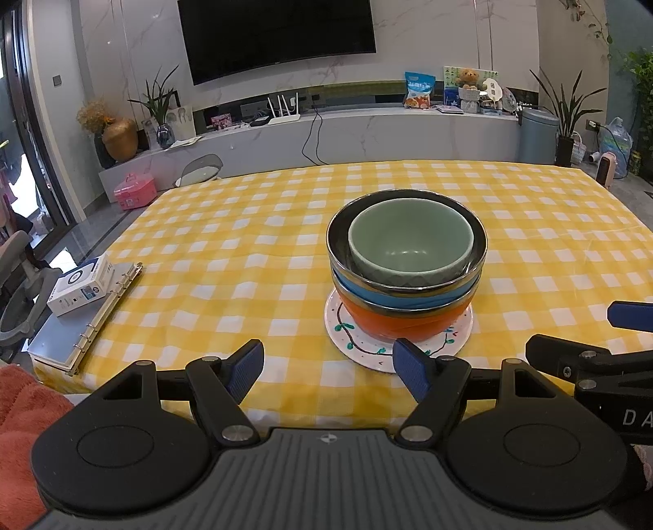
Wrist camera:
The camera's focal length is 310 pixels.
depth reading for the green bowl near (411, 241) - 0.202 metres
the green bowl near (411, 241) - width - 0.082 metres
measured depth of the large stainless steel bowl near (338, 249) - 0.200 metres
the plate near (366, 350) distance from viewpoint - 0.253 metres
